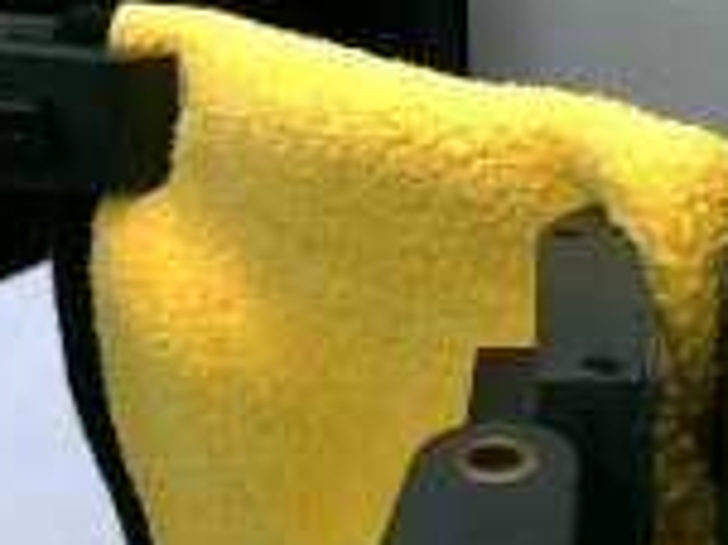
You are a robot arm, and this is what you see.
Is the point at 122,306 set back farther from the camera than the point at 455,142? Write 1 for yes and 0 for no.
1
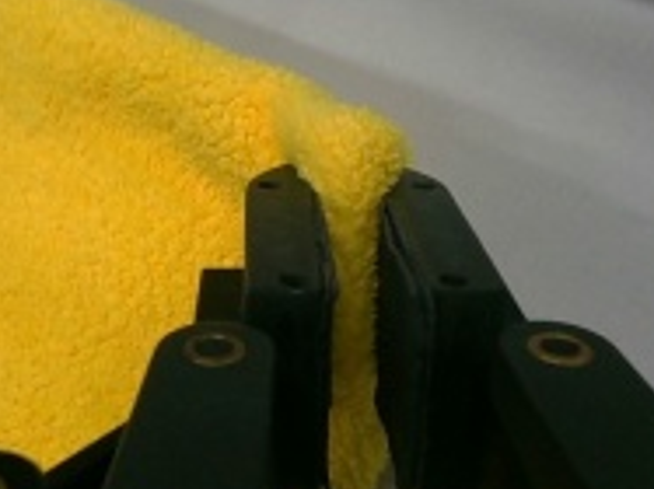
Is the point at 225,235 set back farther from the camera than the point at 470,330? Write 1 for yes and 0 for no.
1
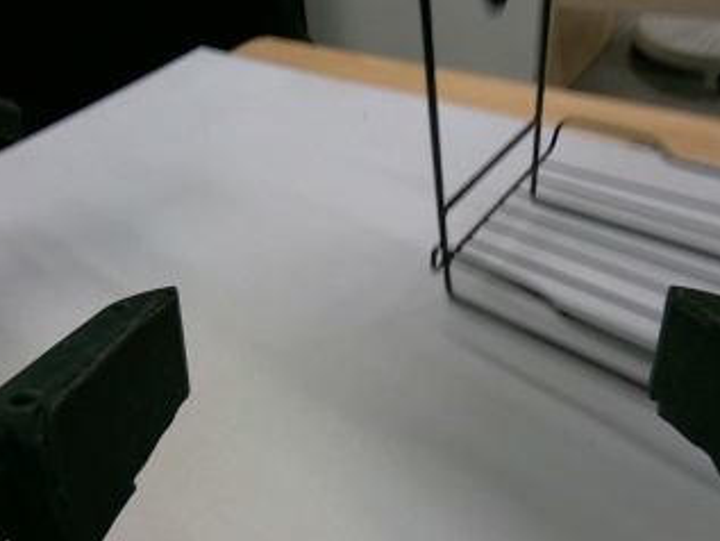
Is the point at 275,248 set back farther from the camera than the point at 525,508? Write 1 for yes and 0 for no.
1
